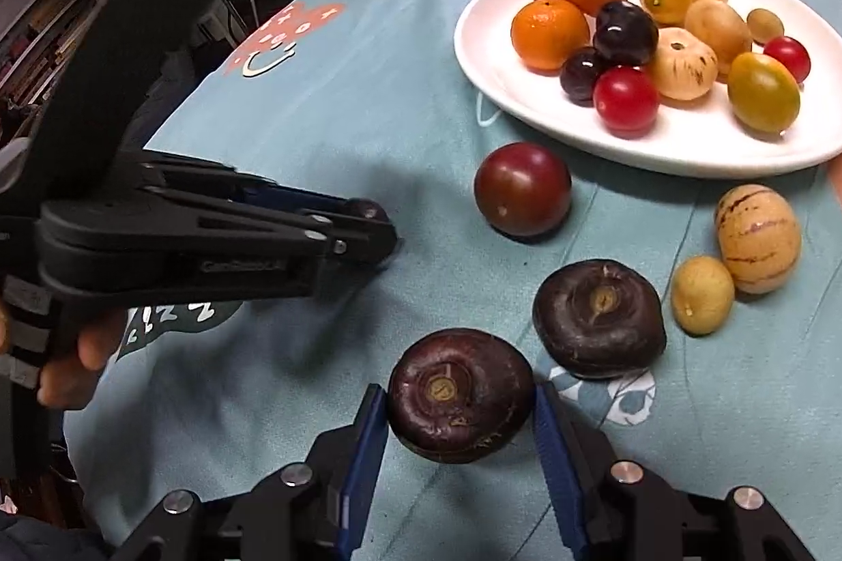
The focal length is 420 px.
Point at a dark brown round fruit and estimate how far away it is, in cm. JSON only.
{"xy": [462, 385], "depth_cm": 11.1}
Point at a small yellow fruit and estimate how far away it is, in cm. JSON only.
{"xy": [701, 290], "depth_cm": 12.9}
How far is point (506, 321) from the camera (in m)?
0.164
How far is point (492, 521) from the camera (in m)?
0.131
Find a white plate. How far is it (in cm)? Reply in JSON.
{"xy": [701, 142], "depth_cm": 17.0}
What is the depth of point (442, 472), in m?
0.143
